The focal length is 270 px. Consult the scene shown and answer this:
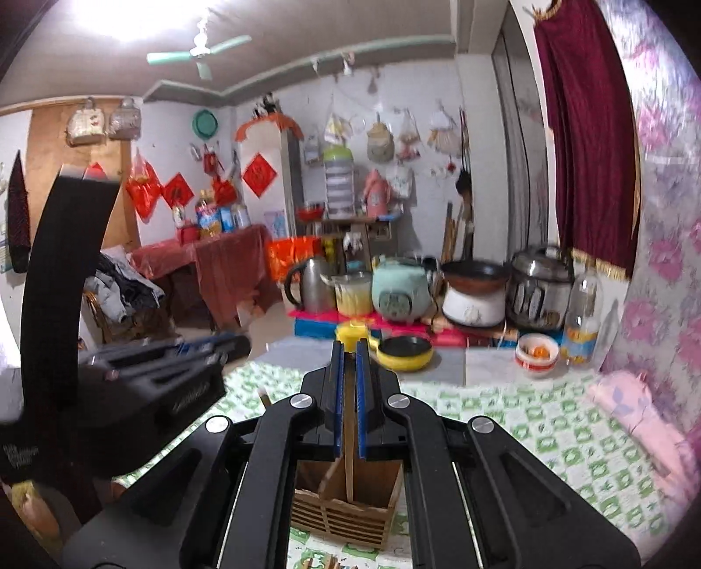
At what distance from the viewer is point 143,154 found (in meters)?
1.73

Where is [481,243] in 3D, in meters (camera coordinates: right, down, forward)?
(1.078, -0.303, 2.035)

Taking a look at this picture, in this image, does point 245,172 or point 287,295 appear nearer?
point 287,295

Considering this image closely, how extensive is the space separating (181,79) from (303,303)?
235.4 cm

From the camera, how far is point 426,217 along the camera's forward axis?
2309 millimetres

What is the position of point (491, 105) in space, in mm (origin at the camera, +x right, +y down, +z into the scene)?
(1129, -1402, 1615)

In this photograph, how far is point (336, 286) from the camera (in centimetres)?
103.7

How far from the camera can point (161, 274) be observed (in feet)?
5.15

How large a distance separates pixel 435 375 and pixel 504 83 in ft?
7.54

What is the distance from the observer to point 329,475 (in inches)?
8.67

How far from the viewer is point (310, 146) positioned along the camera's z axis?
2.40 metres

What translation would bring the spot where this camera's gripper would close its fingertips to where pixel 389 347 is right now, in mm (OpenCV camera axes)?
(102, 145, 579)

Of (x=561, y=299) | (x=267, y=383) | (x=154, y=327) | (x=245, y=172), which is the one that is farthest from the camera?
(x=245, y=172)

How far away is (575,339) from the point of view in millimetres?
494

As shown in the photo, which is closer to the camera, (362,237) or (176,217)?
(176,217)

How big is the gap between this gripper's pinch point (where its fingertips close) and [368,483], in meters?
0.23

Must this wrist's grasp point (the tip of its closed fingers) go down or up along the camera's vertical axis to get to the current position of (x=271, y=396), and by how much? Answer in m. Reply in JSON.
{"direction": "down", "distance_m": 0.230}

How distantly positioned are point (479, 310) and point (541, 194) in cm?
146.4

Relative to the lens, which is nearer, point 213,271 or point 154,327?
point 213,271

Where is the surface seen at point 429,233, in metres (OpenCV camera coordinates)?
(0.709, -0.426, 2.348)

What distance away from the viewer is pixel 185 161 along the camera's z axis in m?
2.22

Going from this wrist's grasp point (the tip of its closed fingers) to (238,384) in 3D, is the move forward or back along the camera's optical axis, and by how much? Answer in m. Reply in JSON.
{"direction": "forward", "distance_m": 0.474}

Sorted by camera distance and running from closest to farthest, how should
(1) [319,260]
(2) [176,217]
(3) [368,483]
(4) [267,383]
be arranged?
(3) [368,483]
(4) [267,383]
(1) [319,260]
(2) [176,217]

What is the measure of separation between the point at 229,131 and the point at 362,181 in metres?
1.80

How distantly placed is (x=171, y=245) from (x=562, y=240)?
2153 mm

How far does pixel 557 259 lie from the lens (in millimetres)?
712

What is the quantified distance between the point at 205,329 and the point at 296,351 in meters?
1.61
